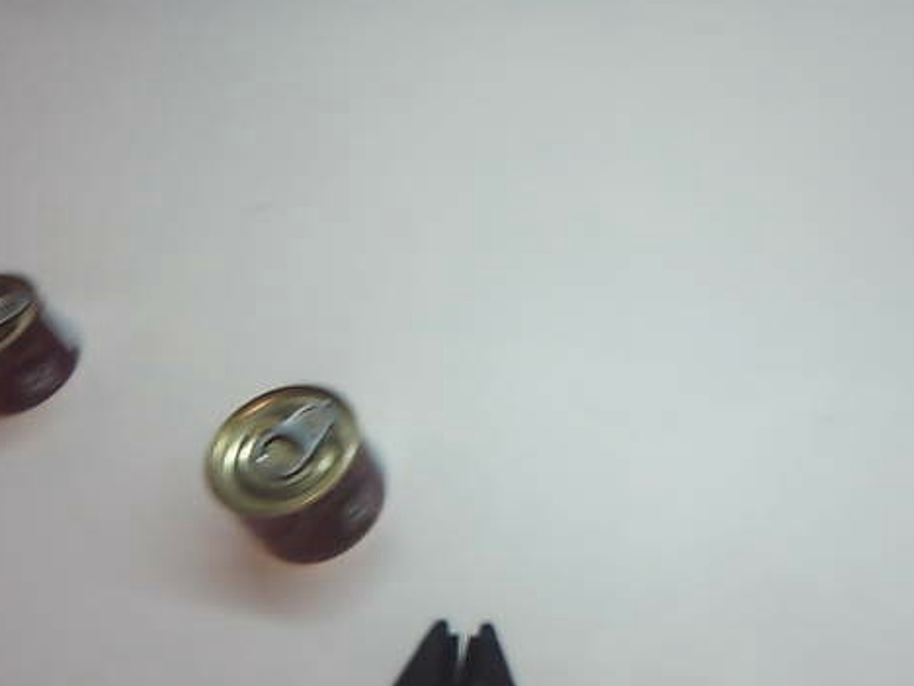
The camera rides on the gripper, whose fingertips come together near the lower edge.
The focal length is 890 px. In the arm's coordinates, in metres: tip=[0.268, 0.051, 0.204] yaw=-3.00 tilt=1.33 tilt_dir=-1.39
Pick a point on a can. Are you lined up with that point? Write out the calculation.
Can: at (291, 468)
Where the gripper would land, going straight down: below the image
Error right in the image ≈ -0.103 m
Error up in the image ≈ 0.133 m
Image right, in the arm's axes = (cos(yaw), sin(yaw)) = (cos(-3.00), sin(-3.00)) = (-0.990, -0.141)
Image up, in the arm's axes = (-sin(yaw), cos(yaw)) = (0.141, -0.990)
Move = error right · image right + error up · image up = -0.103 · (-0.990, -0.141) + 0.133 · (0.141, -0.990) = (0.121, -0.117) m
Target = tip + move = (0.268, 0.051) + (0.121, -0.117) = (0.389, -0.066) m
Length of the move = √(0.121² + (-0.117)²) = 0.168 m
Lined up (within 0.02 m)? 0.168 ≥ 0.02, so no
